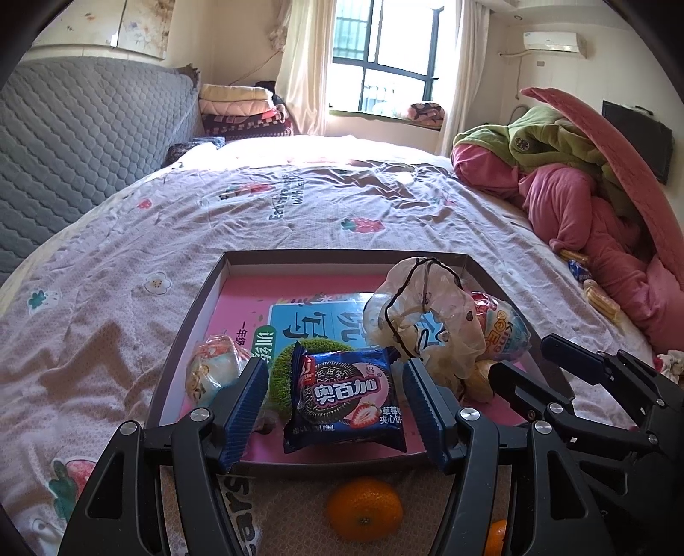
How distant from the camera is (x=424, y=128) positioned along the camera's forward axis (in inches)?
94.03

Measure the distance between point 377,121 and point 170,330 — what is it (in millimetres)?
2863

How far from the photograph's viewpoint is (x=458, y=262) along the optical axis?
0.310m

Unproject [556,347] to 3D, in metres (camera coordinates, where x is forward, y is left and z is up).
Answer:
(0.130, -0.148, -0.036)

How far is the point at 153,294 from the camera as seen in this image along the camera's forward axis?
238 millimetres

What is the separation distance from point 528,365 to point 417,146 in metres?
2.969

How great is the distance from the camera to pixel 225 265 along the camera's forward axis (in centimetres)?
28.0

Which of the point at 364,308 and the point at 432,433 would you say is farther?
the point at 364,308

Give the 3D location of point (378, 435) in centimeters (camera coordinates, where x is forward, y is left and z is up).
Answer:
(11.7, -2.0, -7.1)

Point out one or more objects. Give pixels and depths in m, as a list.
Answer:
- cookie packet (346, 402): 0.128 m
- orange (365, 509): 0.096 m

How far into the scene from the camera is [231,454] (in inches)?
2.61

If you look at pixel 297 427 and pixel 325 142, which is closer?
pixel 297 427

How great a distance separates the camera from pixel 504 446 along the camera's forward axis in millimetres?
61

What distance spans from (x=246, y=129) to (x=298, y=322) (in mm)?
1752

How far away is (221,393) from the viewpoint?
0.085 metres

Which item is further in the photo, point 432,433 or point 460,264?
point 460,264

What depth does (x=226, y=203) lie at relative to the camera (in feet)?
1.455

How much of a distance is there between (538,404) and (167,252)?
0.400m
